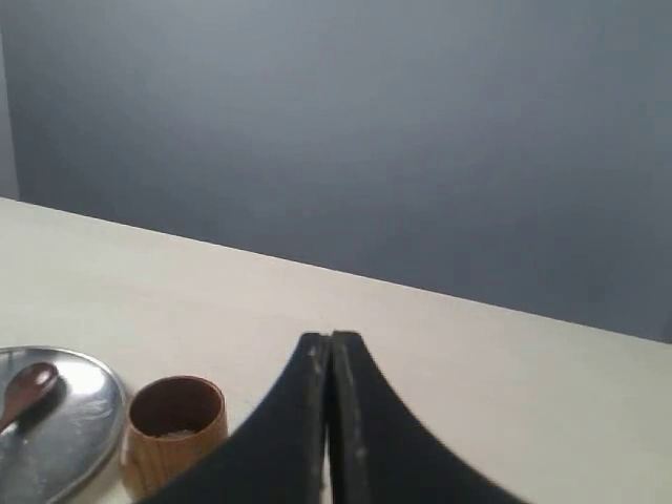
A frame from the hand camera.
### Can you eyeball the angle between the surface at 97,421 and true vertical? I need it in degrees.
About 75°.

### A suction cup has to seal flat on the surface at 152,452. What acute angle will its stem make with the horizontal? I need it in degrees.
About 8°.

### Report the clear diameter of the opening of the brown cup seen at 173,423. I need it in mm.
About 64 millimeters.

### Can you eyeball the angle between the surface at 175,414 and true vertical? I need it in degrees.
About 3°.

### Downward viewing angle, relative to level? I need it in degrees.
About 25°.

